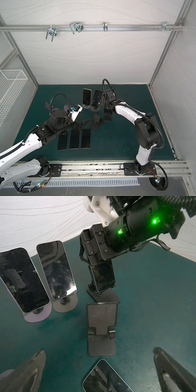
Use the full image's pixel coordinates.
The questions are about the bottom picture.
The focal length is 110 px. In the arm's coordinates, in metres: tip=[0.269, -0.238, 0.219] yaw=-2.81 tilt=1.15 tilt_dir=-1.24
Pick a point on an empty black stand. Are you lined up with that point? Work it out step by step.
Empty black stand: at (102, 327)
Going straight down, the gripper lands at: (96, 376)
Offset right in the picture ~ 0.013 m
Offset up in the picture ~ 0.086 m
Picture right, in the arm's axes = (cos(yaw), sin(yaw)) = (cos(-2.81), sin(-2.81)) = (-0.946, -0.326)
Picture up, in the arm's axes = (-sin(yaw), cos(yaw)) = (0.326, -0.946)
Move = offset right * picture right + offset up * picture up = 0.013 * (-0.946, -0.326) + 0.086 * (0.326, -0.946) = (0.016, -0.086) m
New position = tip + move = (0.269, -0.238) + (0.016, -0.086) = (0.285, -0.324) m
Distance to move = sqrt(0.016**2 + (-0.086)**2) = 0.087 m
Lined up (within 0.02 m)? 0.087 >= 0.02, so no
